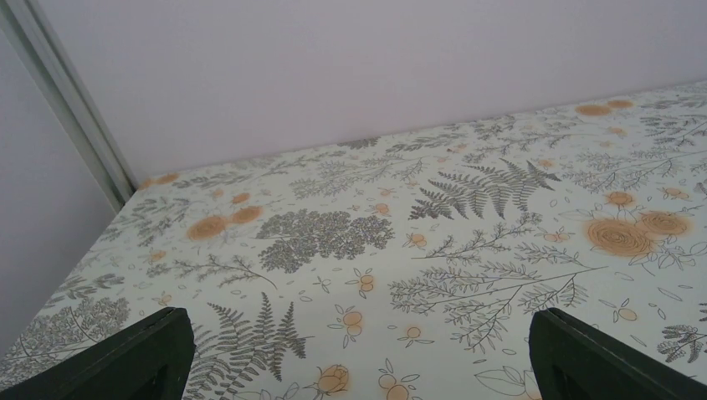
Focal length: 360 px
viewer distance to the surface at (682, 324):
211 millimetres.
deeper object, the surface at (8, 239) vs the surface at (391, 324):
The surface at (8, 239).
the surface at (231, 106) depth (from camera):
462 millimetres.
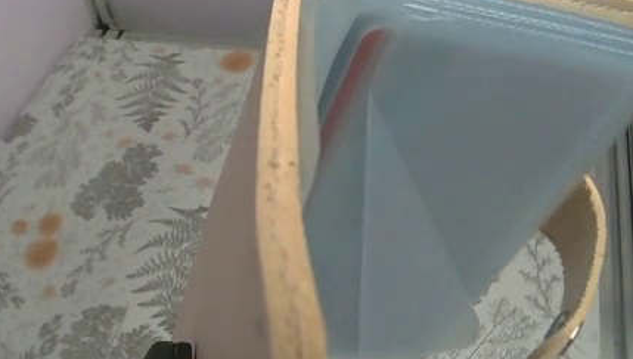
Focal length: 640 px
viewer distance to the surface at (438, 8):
109 millimetres.
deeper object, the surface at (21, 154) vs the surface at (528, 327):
The surface at (21, 154).
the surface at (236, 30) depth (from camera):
943 millimetres.
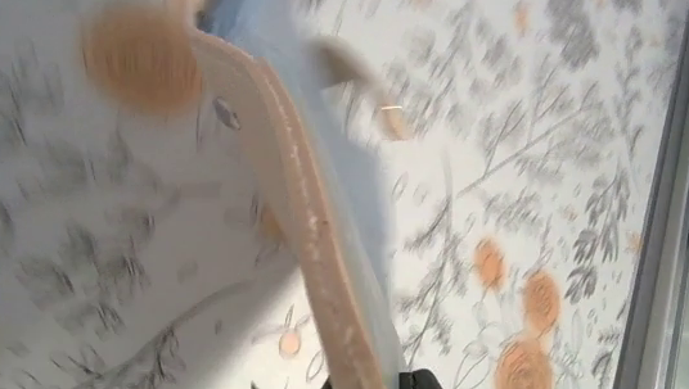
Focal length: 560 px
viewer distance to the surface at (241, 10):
193 millimetres.
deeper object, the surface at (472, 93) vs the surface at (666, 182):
The surface at (666, 182).
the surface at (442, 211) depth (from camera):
239 millimetres.
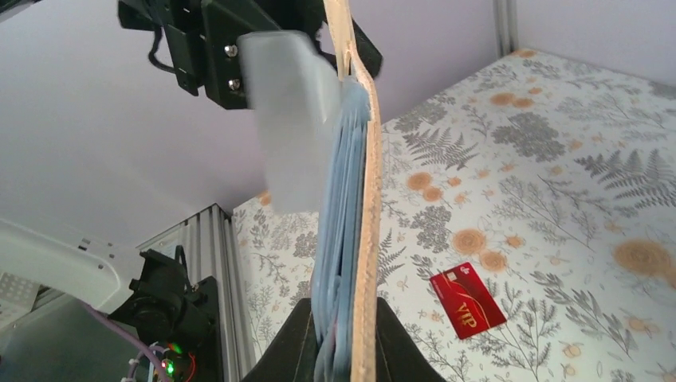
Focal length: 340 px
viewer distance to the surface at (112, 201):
666 millimetres.
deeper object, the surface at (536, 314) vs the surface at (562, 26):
The surface at (562, 26).
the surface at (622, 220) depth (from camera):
387 millimetres.
